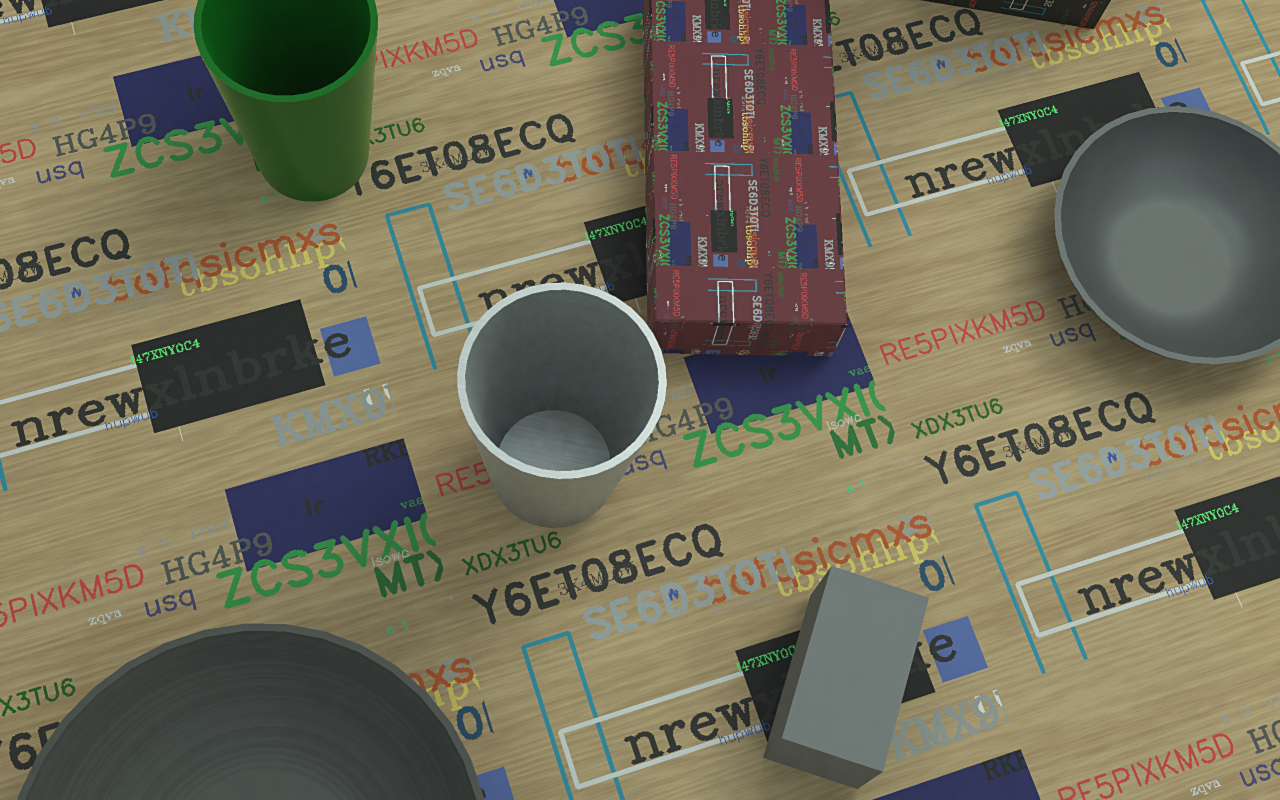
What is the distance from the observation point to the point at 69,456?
2.551 feet

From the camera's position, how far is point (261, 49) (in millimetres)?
790

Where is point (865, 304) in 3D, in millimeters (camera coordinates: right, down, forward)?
(105, -45, 831)

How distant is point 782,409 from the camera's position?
0.81m

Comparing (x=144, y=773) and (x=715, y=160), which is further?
(x=715, y=160)

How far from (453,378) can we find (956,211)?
0.832ft

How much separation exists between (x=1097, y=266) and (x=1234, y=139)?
9.0cm

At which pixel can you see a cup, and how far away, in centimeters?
(560, 398), 78.7 centimeters

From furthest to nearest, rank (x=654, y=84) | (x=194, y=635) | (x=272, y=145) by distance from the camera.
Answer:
(x=654, y=84), (x=272, y=145), (x=194, y=635)

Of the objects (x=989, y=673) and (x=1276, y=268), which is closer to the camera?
(x=989, y=673)

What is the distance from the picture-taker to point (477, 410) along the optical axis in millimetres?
722

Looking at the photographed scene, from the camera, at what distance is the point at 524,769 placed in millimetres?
747

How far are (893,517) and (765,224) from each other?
0.14 metres

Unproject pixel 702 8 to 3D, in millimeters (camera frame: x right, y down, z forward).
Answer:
(29, -183, 832)

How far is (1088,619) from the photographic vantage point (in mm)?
788

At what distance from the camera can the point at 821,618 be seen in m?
0.72

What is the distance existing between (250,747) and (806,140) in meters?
0.36

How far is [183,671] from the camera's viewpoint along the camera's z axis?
2.354ft
